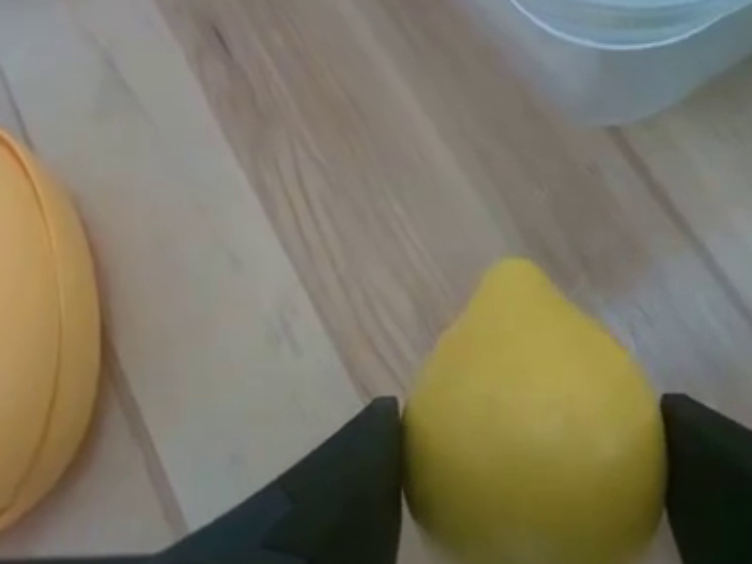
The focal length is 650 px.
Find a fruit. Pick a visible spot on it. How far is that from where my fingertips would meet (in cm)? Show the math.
Where the fingertips would meet: at (532, 421), depth ≈ 10.9 cm
Fruit: at (535, 434), depth ≈ 8.7 cm
Ahead = object depth - fingertip depth = 8.7 - 10.9 = -2.2 cm
Right of the fingertips ≈ -0.2 cm
Down from the fingertips ≈ -0.2 cm
Total distance = √(ahead² + right² + down²) = √((-2.2)² + (-0.2)² + (-0.2)²) = 2.2 cm
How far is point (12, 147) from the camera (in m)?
0.14
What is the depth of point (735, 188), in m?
0.14
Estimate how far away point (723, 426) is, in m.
0.09
